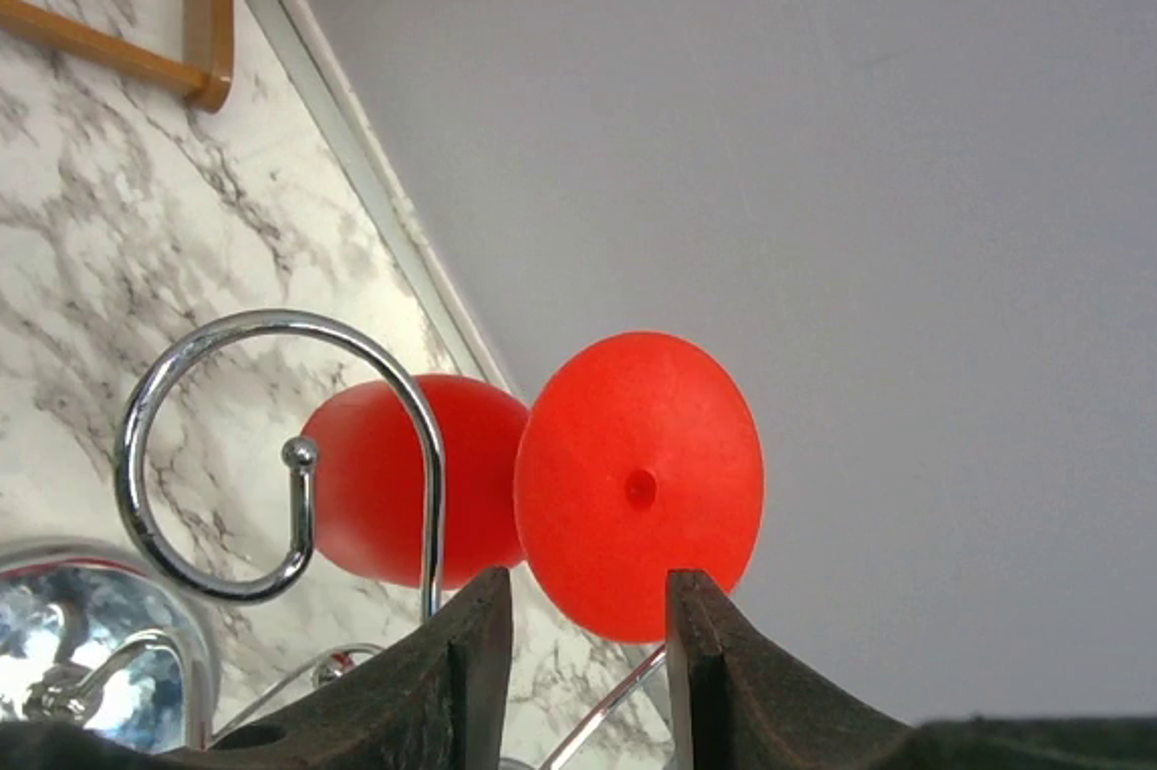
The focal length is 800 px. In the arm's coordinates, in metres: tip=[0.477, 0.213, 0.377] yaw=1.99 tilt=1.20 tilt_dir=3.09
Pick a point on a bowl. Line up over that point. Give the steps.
Bowl: pixel (392, 510)
Where the gripper would land: (50, 577)
Error right in the picture ~ 0.036 m
Error up in the picture ~ 0.021 m
Picture right, in the arm's axes = (cos(yaw), sin(yaw)) = (cos(1.99), sin(1.99)) = (-0.407, 0.913)
Picture up, in the arm's axes = (-sin(yaw), cos(yaw)) = (-0.913, -0.407)
Move = error right * picture right + error up * picture up = 0.036 * (-0.407, 0.913) + 0.021 * (-0.913, -0.407) = (-0.034, 0.024) m
Goal = tip + move = (0.477, 0.213) + (-0.034, 0.024) = (0.443, 0.237) m
Distance to move = sqrt((-0.034)**2 + 0.024**2) = 0.042 m
Lined up before moving (within 0.02 m)? 0.042 >= 0.02, so no
